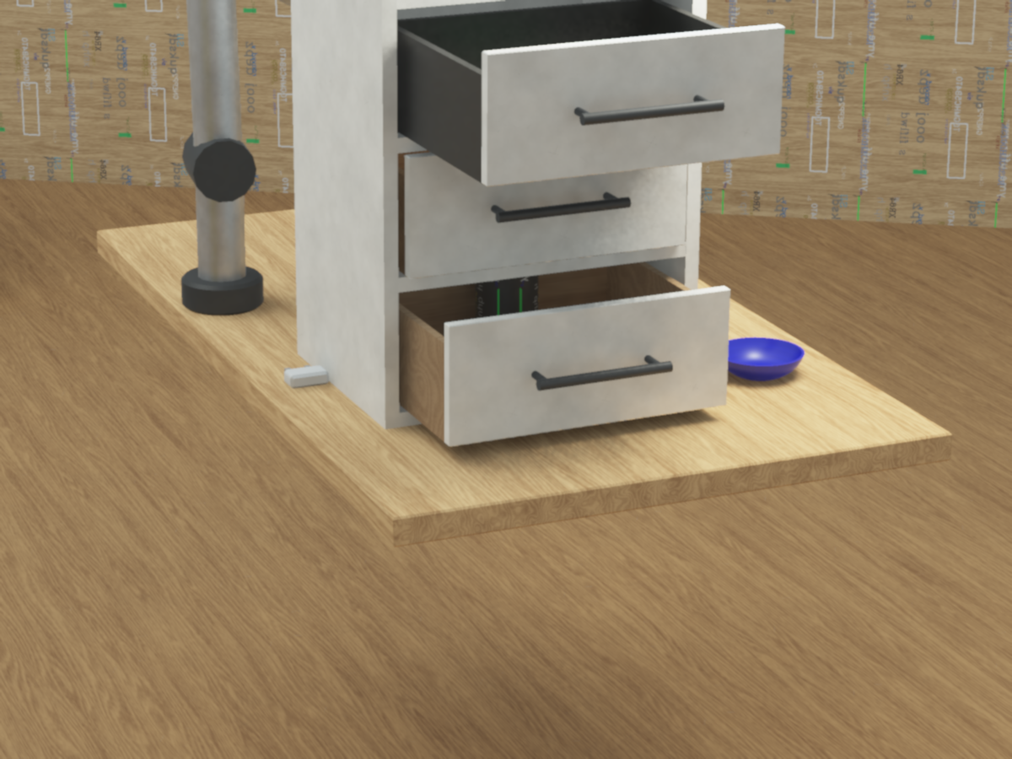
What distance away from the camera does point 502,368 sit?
2743mm

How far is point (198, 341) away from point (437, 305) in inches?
12.21

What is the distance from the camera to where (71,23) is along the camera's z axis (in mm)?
5965

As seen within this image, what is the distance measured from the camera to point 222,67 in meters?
3.10

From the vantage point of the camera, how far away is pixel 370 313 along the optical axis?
283.3 centimetres

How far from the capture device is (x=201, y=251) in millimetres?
3179

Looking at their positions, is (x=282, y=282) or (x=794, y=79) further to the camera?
(x=794, y=79)

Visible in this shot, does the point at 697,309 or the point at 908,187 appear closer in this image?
the point at 697,309

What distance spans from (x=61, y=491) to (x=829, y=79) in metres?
2.06

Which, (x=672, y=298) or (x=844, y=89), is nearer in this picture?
(x=672, y=298)

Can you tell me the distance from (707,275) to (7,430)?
1.49 m

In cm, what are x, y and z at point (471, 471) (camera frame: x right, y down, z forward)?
(-3.3, 8.8, 273.1)

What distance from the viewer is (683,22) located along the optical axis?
9.247ft

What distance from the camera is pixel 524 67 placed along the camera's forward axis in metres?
2.56

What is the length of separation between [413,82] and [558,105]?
19.2 centimetres

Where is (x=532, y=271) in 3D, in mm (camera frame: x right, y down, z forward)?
(27, -109, 2852)

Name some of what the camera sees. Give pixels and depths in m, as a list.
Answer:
- bowl [762,357]: 3.029 m

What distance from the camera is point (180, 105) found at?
235.73 inches
